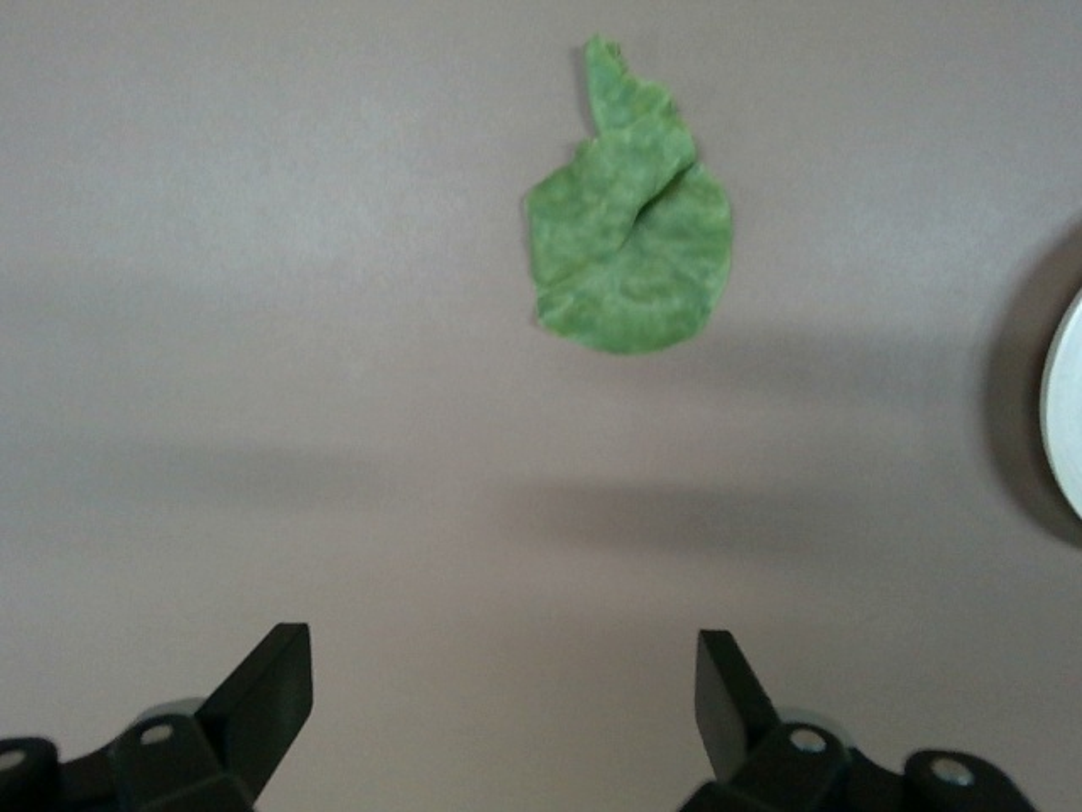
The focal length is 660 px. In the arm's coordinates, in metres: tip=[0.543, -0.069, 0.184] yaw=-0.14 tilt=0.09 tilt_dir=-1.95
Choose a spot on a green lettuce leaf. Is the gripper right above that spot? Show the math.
Green lettuce leaf: pixel (633, 220)
Spot straight below the gripper: (534, 468)
Offset right in the picture ≈ 0.050 m
Offset up in the picture ≈ 0.125 m
Picture right, in the arm's axes = (cos(yaw), sin(yaw)) = (cos(-0.14), sin(-0.14)) = (0.990, -0.140)
Picture up, in the arm's axes = (-sin(yaw), cos(yaw)) = (0.140, 0.990)
Move = offset right · picture right + offset up · picture up = 0.050 · (0.990, -0.140) + 0.125 · (0.140, 0.990) = (0.067, 0.117) m
Goal = tip + move = (0.543, -0.069) + (0.067, 0.117) = (0.610, 0.048) m
Length of the move = √(0.067² + 0.117²) = 0.135 m
Lined up (within 0.02 m)? 0.135 ≥ 0.02, so no
